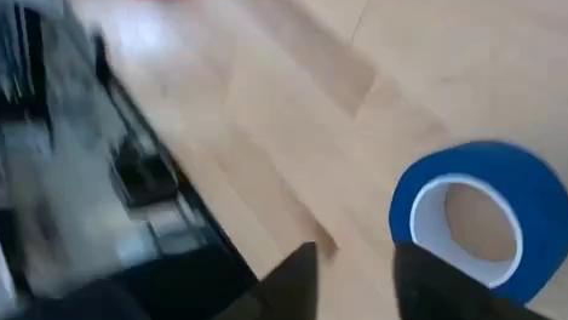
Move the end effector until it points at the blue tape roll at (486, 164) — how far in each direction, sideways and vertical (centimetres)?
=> 4.8 to the right; 1.6 up
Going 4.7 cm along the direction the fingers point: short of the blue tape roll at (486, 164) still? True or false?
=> False.
